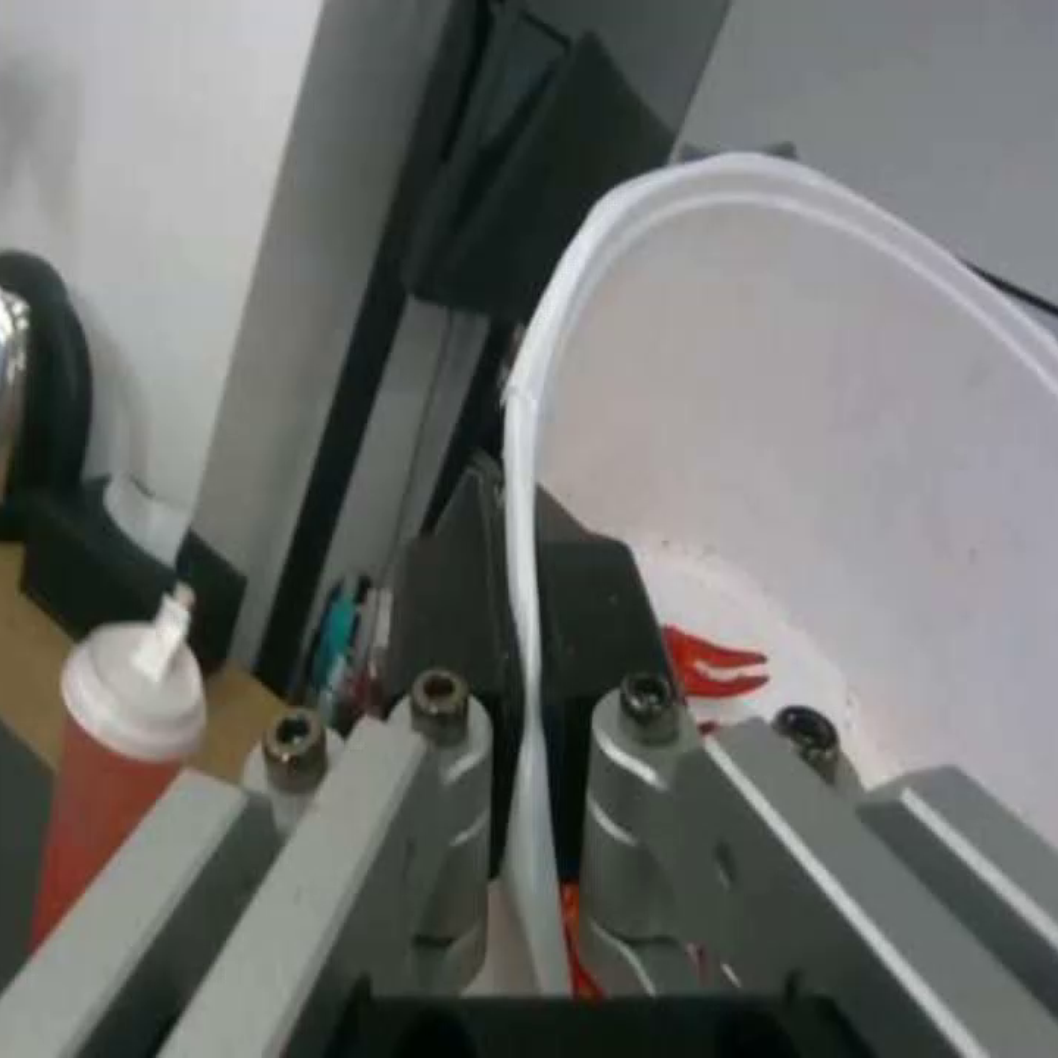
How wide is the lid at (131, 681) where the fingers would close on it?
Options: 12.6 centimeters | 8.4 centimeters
8.4 centimeters
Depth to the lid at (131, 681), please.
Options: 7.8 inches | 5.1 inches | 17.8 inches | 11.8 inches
17.8 inches
